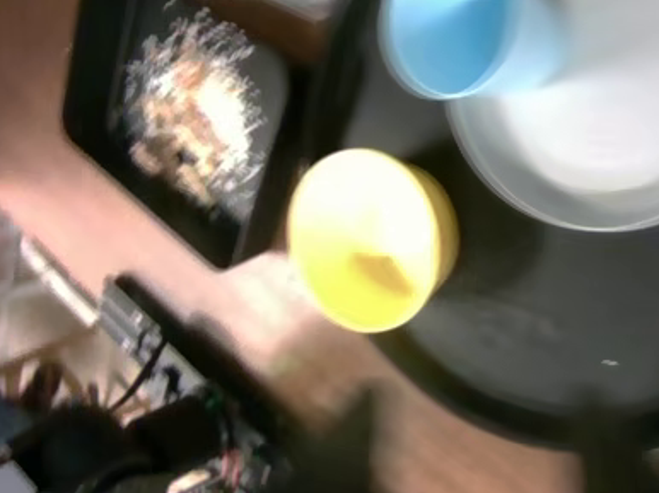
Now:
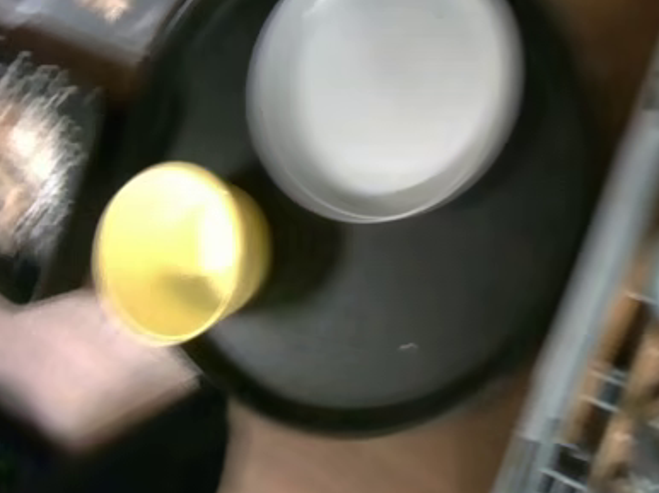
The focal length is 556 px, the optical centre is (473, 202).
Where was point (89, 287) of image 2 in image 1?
[280, 249]
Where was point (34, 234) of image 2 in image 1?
[227, 189]
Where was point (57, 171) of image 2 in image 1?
[241, 133]
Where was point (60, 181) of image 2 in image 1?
[245, 144]
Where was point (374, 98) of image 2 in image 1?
[587, 78]
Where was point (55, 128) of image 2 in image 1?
[238, 90]
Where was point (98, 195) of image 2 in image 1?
[284, 164]
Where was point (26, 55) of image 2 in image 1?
[207, 11]
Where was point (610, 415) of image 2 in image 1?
out of view
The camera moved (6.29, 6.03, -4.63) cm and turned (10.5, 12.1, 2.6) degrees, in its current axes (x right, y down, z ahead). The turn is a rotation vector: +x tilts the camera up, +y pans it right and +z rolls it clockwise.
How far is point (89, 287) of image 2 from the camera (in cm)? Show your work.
In image 1: (280, 249)
Lens distortion: small
Corrected for the turn = (280, 249) rotated by (-10.5, -12.1, -2.6) degrees = (130, 379)
Parallax in y = 379 - 287 = 92 px
Pixels from centre = 379 - 202 = 177 px
Depth = (focal length · move down - pixels from centre · move ahead) / parallax = (556 · 6.03 - 177 · (-4.63)) / 92 = (3352.68 - (-819.51)) / 92 = 4172.19 / 92 = 45.3 cm
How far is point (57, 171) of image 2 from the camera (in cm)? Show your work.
In image 1: (241, 133)
Lens distortion: small
Corrected for the turn = (241, 133) rotated by (-10.5, -12.1, -2.6) degrees = (88, 248)
Parallax in y = 248 - 171 = 77 px
Pixels from centre = 248 - 202 = 46 px
Depth = (focal length · move down - pixels from centre · move ahead) / parallax = (556 · 6.03 - 46 · (-4.63)) / 77 = (3352.68 - (-212.98)) / 77 = 3565.66 / 77 = 46.3 cm
